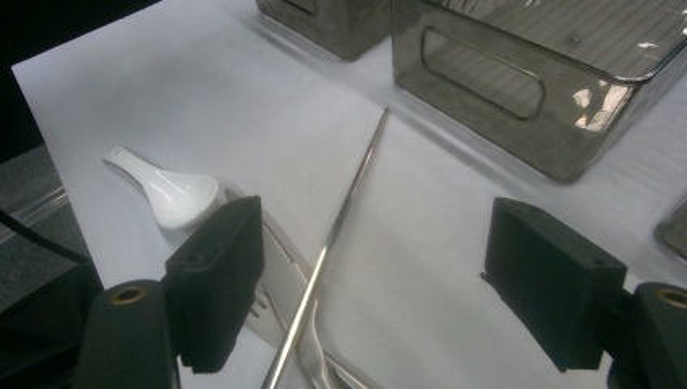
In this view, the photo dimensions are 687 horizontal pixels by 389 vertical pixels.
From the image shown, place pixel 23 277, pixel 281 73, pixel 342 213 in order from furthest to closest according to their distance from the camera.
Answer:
pixel 23 277 > pixel 281 73 > pixel 342 213

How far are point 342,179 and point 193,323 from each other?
6.85 inches

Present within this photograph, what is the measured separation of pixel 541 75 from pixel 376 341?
15.5 cm

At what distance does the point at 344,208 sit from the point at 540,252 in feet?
0.491

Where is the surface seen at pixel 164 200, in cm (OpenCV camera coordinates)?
(-11.7, 0.4, 23.1)

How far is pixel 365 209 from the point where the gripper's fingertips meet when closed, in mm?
106

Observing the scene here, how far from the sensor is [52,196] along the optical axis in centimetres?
110.9

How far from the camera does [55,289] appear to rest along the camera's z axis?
0.308 metres

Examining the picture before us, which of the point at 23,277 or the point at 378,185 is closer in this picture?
the point at 378,185

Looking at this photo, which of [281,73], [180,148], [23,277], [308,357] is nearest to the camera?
[308,357]

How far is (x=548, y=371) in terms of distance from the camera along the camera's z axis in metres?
0.157

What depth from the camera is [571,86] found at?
0.164 m

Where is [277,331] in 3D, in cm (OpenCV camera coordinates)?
(-3.4, 7.1, 18.1)

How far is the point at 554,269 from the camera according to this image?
0.241ft

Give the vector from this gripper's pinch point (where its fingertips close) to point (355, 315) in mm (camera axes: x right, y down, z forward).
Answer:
(-2, 56, 71)

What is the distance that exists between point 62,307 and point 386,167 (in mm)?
281

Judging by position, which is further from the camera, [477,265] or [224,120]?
[224,120]

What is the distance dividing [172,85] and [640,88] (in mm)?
335

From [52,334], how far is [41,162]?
4.103 ft

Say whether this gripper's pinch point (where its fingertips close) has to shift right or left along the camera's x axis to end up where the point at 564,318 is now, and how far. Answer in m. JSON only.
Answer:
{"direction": "right", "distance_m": 0.036}

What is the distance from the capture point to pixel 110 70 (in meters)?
0.346

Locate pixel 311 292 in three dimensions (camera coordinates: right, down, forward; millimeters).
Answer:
(-16, 51, 184)

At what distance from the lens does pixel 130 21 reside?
39.9cm

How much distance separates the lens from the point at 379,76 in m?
0.289

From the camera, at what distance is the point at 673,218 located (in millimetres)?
179

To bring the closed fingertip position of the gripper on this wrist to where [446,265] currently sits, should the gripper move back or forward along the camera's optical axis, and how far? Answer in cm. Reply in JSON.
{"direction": "forward", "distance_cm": 7.9}

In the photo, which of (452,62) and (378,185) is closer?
(378,185)
